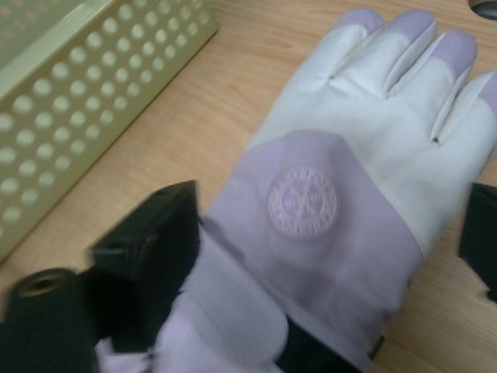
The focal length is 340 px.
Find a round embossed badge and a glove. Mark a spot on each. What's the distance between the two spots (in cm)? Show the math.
Round embossed badge: at (302, 198), depth ~ 13.1 cm
Glove: at (334, 207), depth ~ 13.3 cm
Gap across the image ~ 1.3 cm
Depth gap = 13.3 - 13.1 = 0.2 cm
Straight-line distance = sqrt(gap across the image**2 + depth gap**2) = sqrt(1.3**2 + 0.2**2) = 1.3 cm
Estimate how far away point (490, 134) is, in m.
0.144
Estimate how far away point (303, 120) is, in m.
0.153
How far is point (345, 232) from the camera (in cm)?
13.3
